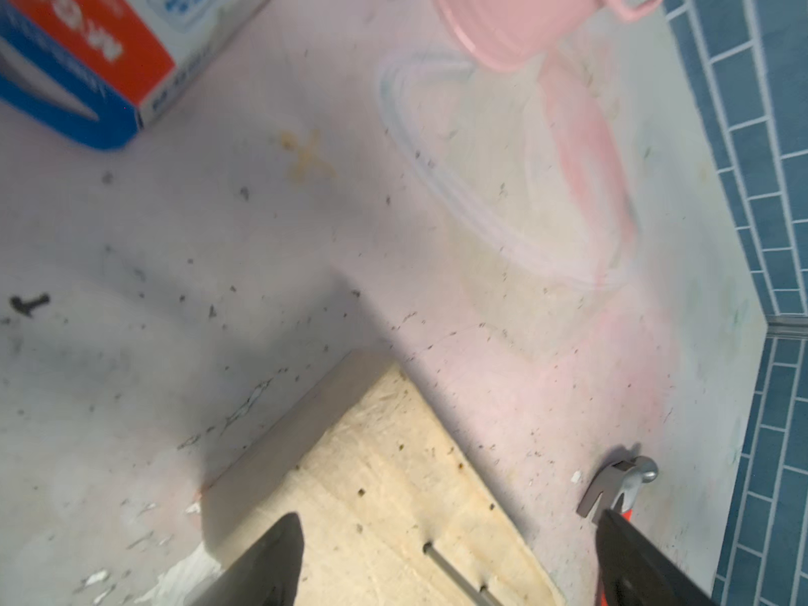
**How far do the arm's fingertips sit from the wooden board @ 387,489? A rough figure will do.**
42 mm

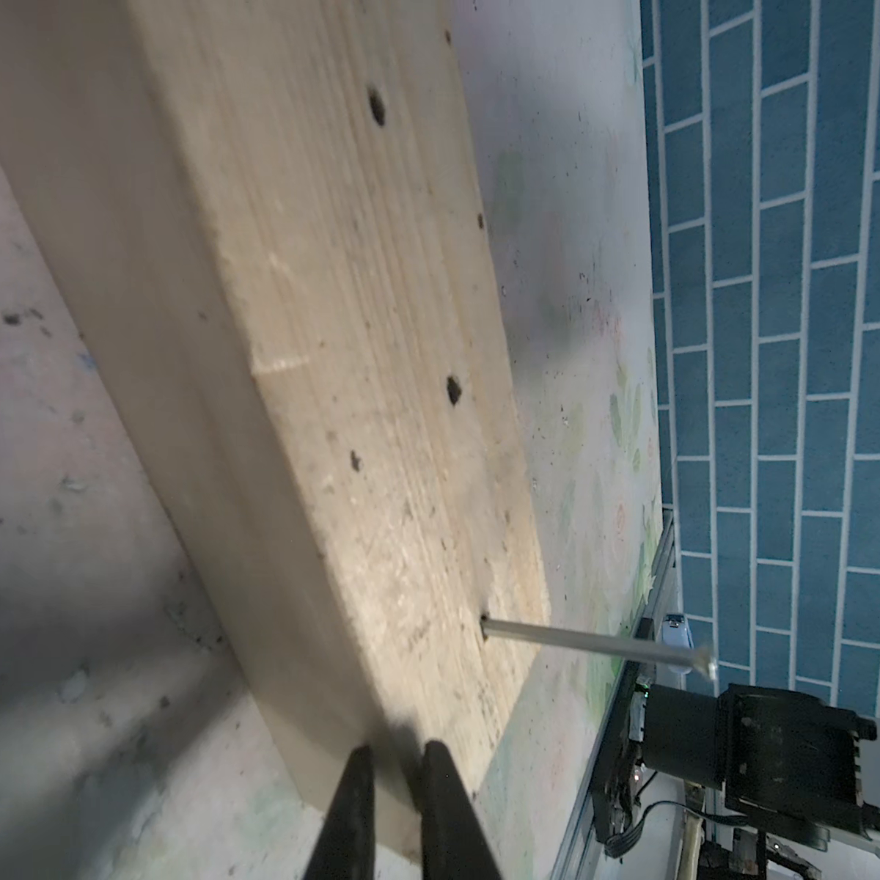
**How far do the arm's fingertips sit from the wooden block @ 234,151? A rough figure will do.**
98 mm

